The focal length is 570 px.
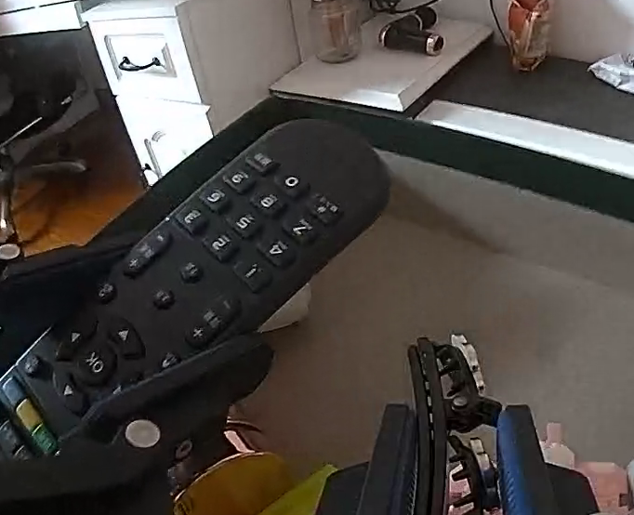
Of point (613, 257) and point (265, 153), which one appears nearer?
point (265, 153)

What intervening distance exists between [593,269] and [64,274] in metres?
0.188

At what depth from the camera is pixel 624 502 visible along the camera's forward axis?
129 mm

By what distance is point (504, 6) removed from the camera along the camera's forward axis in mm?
1061

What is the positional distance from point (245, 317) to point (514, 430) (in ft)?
0.235

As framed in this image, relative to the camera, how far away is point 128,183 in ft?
5.684

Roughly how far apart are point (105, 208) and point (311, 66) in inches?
34.56

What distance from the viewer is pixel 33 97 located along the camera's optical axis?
1588 millimetres

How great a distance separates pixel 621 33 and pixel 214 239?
3.570ft

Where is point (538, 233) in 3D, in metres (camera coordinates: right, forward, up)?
(0.087, 0.216, 0.010)

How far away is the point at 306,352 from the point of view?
21.7 cm

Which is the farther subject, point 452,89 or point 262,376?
point 452,89

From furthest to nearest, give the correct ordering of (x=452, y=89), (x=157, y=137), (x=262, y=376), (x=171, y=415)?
(x=157, y=137)
(x=452, y=89)
(x=262, y=376)
(x=171, y=415)

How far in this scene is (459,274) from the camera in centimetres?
23.1

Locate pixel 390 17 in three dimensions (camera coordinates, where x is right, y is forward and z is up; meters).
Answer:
(0.142, 1.179, 0.528)

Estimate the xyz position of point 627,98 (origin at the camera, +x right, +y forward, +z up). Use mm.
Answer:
(543, 893, 297)

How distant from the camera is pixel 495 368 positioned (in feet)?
0.640

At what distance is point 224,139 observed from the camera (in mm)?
250

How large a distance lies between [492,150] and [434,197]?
3.8 centimetres

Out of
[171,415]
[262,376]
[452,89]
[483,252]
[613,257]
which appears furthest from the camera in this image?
[452,89]

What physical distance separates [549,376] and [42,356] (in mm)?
164

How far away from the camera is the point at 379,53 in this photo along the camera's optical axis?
1068mm

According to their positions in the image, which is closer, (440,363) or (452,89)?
(440,363)
